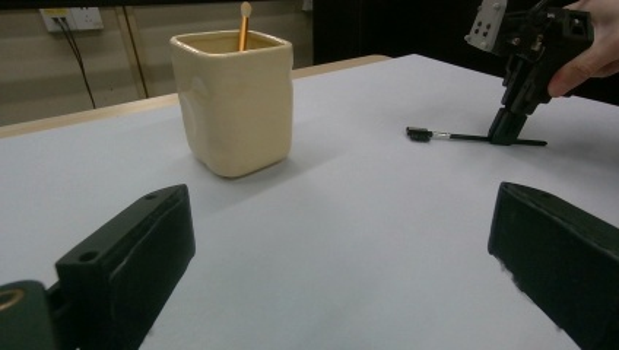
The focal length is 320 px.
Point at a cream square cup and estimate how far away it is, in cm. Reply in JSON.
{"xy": [232, 82], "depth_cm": 23.3}
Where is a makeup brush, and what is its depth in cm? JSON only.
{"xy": [245, 21], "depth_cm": 29.4}
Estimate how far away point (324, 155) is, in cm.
33.0
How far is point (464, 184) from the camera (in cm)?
29.7
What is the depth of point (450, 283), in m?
0.204
